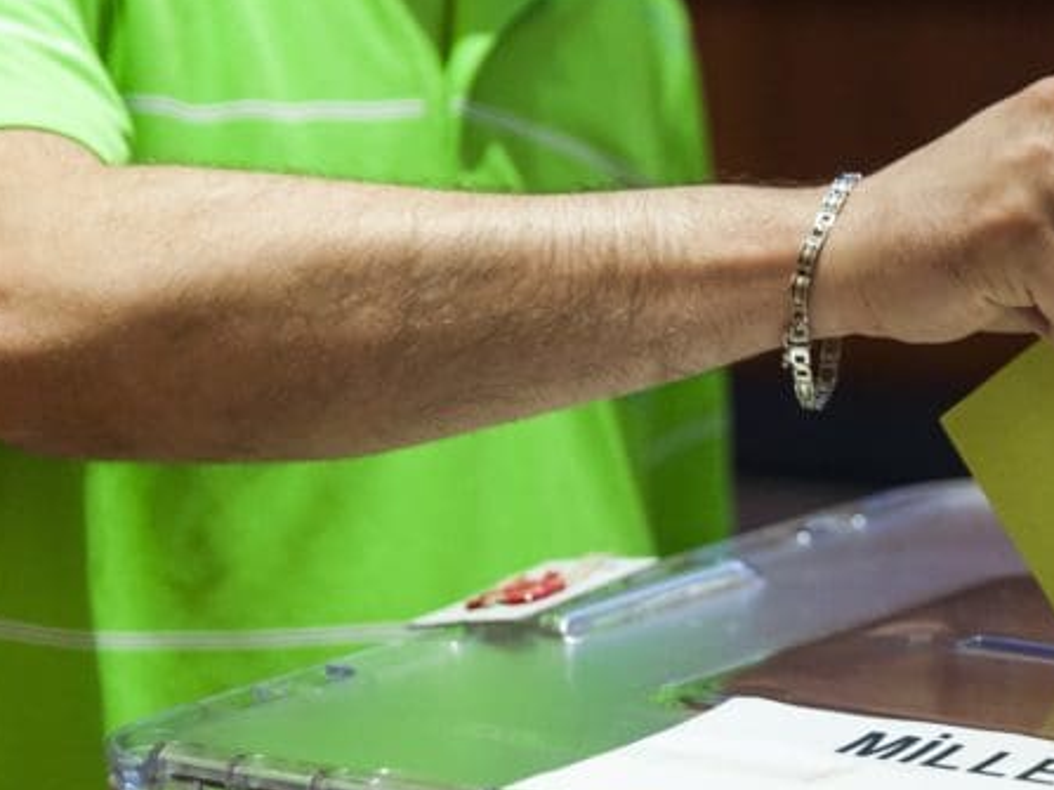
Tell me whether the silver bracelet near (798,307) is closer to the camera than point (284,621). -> yes
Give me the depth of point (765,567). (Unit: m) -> 1.4 meters
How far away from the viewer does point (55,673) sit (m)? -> 1.5 meters
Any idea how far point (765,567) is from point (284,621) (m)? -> 0.2 meters
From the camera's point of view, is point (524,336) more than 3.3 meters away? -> no
